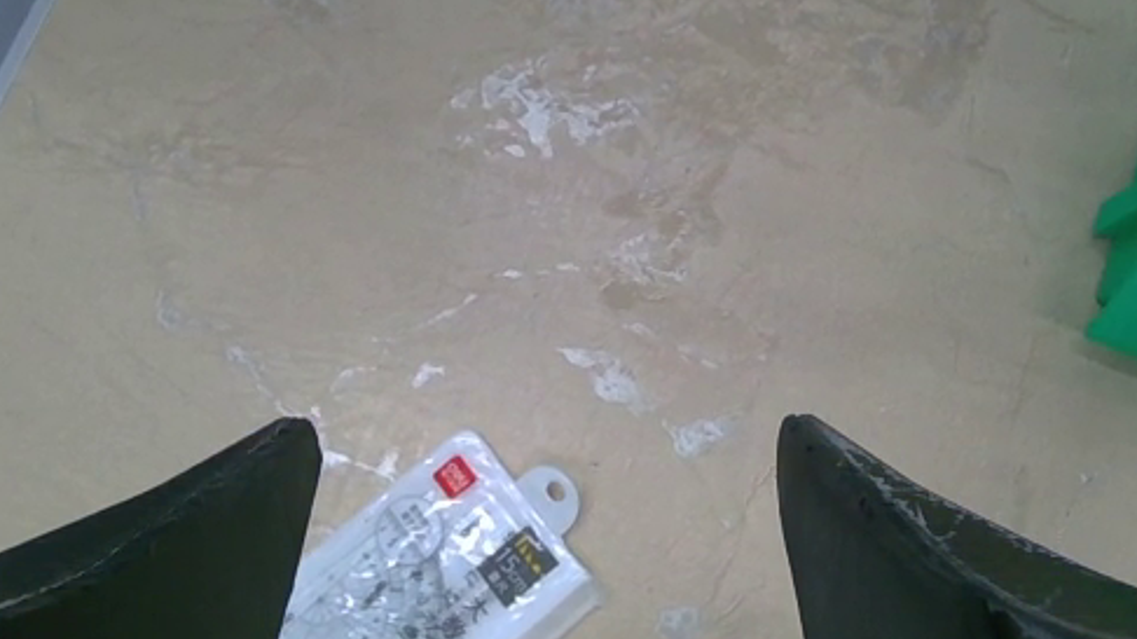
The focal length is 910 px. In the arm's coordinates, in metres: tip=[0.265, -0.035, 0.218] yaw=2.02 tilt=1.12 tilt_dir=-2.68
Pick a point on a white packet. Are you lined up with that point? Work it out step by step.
White packet: at (450, 581)
Going straight down, the gripper lands at: (579, 502)
Error right in the image ≈ -0.047 m
Error up in the image ≈ -0.028 m
Image right, in the arm's axes = (cos(yaw), sin(yaw)) = (cos(2.02), sin(2.02)) = (-0.434, 0.901)
Image up, in the arm's axes = (-sin(yaw), cos(yaw)) = (-0.901, -0.434)
Move = error right × image right + error up × image up = -0.047 × (-0.434, 0.901) + (-0.028) × (-0.901, -0.434) = (0.046, -0.030) m
Target = tip + move = (0.265, -0.035) + (0.046, -0.030) = (0.311, -0.065) m
Length of the move = √(0.046² + (-0.030)²) = 0.055 m
Lined up (within 0.02 m)? 0.055 ≥ 0.02, so no
